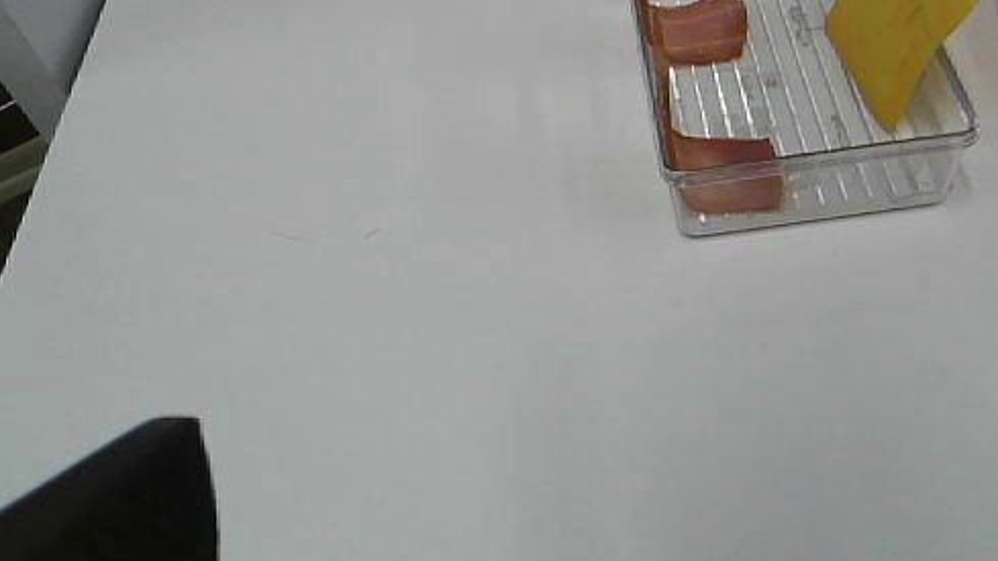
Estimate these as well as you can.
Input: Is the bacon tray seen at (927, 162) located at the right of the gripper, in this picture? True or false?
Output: true
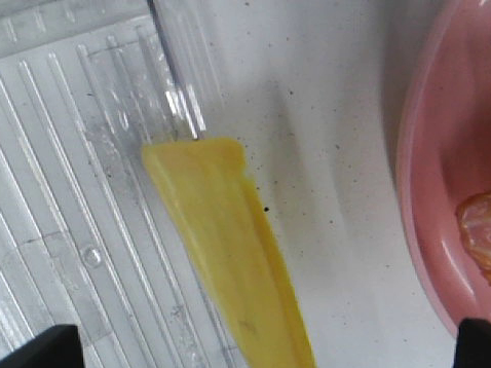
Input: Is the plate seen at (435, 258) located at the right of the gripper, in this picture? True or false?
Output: true
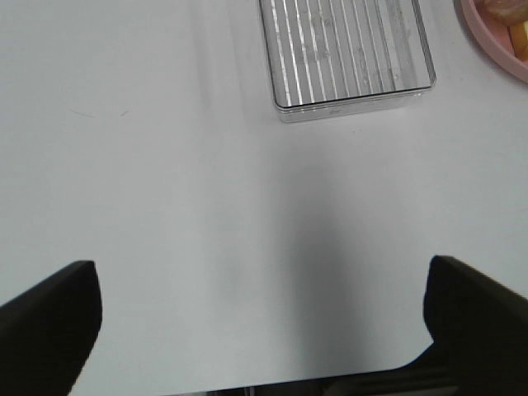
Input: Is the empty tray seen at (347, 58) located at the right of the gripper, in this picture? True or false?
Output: true
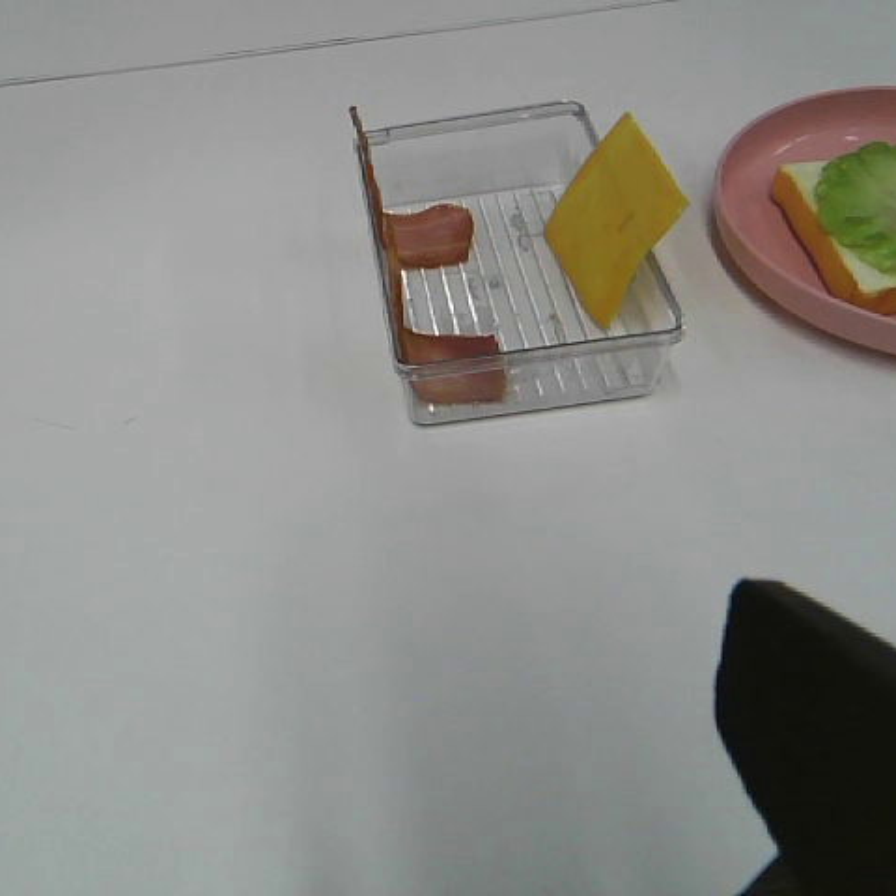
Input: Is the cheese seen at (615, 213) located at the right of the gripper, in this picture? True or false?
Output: true
